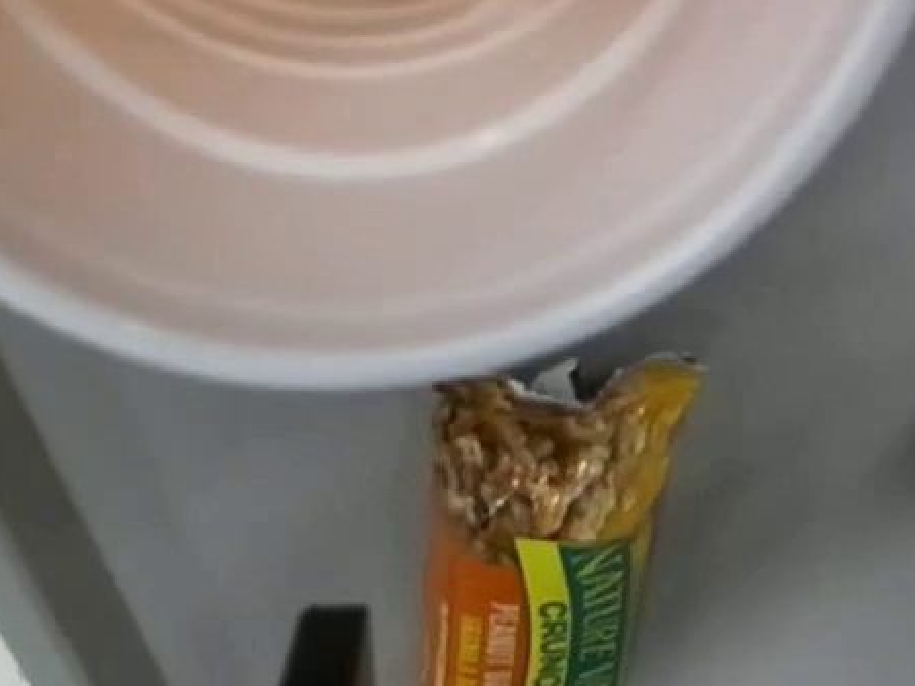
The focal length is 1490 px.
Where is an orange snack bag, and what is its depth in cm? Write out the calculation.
Position in the image: (549, 461)
Edges: (424, 589), (634, 604)
Apparent size = sqrt((634 - 424)^2 + (604 - 589)^2) = 211 px
True size: about 4.0 cm
Depth = focal length * true size / apparent size = 1490 * 4.0 / 211 = 28.2 cm
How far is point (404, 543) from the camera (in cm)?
30.7
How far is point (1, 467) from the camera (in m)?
0.277
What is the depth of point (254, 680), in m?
0.330
